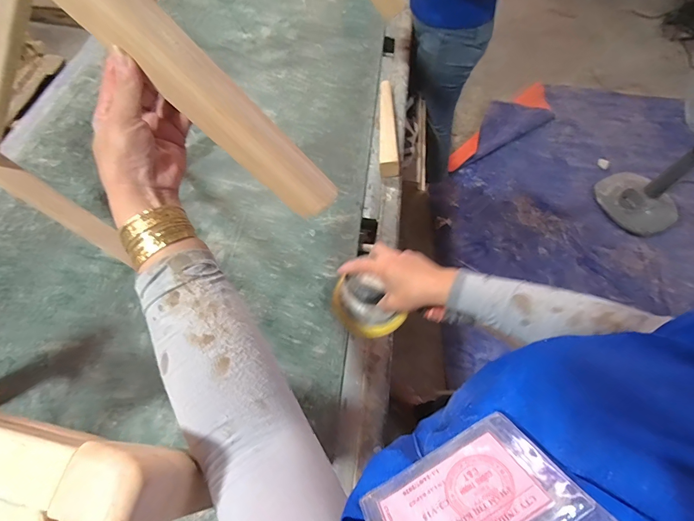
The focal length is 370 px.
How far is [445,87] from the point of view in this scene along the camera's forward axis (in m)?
1.182

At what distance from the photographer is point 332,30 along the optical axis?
1.178m

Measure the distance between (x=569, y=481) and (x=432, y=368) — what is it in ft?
3.959

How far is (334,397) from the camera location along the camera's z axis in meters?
0.612

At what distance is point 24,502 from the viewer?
0.178 metres

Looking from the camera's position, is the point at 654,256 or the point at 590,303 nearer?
the point at 590,303

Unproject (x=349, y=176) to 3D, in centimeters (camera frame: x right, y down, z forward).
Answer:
(0.5, -19.6, 85.3)

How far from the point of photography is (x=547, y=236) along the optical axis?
169.2 cm

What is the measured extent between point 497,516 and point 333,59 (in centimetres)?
116.4

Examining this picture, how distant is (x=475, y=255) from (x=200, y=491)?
1548mm

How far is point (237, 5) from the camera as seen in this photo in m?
1.226

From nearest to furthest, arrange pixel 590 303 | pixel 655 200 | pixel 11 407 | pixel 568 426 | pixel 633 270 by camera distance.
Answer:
pixel 568 426
pixel 590 303
pixel 11 407
pixel 633 270
pixel 655 200

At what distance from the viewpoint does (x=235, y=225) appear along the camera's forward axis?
0.773 m

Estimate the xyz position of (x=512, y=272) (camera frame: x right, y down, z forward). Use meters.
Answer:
(0.716, 0.051, 1.583)

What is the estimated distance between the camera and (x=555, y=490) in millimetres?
177

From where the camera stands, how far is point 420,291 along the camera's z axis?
44.3 cm

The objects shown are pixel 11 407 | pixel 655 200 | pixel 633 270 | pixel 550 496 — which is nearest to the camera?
pixel 550 496

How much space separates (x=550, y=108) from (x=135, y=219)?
2.431 m

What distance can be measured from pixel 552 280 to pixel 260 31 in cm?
146.6

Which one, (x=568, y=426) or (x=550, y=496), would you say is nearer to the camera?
(x=550, y=496)

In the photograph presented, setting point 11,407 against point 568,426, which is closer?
point 568,426

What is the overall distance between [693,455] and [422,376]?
47.59 inches

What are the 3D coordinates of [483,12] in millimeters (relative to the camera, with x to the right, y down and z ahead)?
(361, -655, 966)
